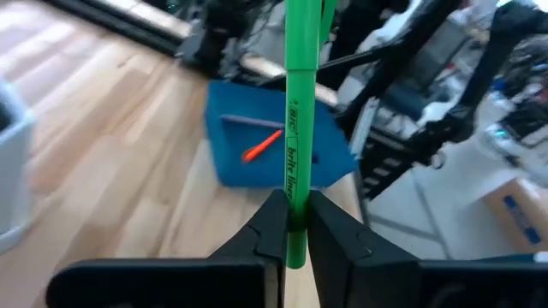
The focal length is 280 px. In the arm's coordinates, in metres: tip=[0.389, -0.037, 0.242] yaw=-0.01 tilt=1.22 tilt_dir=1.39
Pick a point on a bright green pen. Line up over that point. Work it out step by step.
Bright green pen: at (295, 128)
Where the gripper would land: (301, 204)
Error right in the picture ~ -0.015 m
Error up in the picture ~ 0.008 m
Picture right, in the arm's axes = (cos(yaw), sin(yaw)) = (cos(-0.01), sin(-0.01)) = (1.000, -0.010)
Picture up, in the arm's axes = (-sin(yaw), cos(yaw)) = (0.010, 1.000)
Move = error right * picture right + error up * picture up = -0.015 * (1.000, -0.010) + 0.008 * (0.010, 1.000) = (-0.015, 0.008) m
Goal = tip + move = (0.389, -0.037) + (-0.015, 0.008) = (0.374, -0.029) m
Length of the move = sqrt((-0.015)**2 + 0.008**2) = 0.017 m
Already lined up (within 0.02 m)? 0.017 < 0.02, so yes
